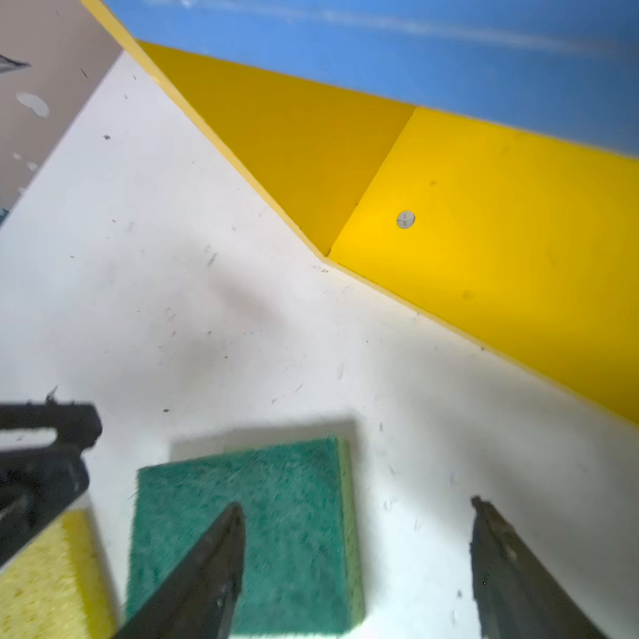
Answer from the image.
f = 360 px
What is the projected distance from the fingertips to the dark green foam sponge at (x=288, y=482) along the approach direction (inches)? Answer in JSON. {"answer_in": 2.0}
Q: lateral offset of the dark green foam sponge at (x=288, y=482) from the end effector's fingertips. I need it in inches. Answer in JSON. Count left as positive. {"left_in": 1.3}
